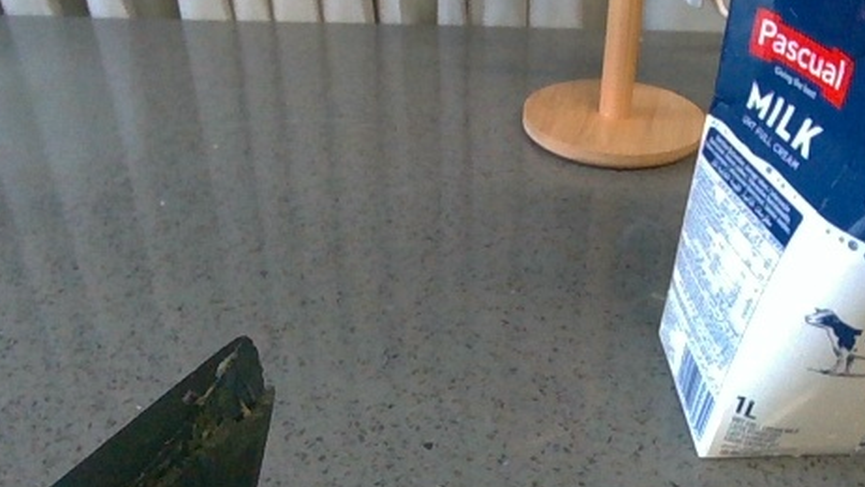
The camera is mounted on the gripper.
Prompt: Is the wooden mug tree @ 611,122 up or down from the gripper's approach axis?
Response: It's down in the gripper's frame.

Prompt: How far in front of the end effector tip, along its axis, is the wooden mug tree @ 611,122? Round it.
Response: About 39cm, forward only.

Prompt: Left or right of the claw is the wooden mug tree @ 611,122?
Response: Looks like right.

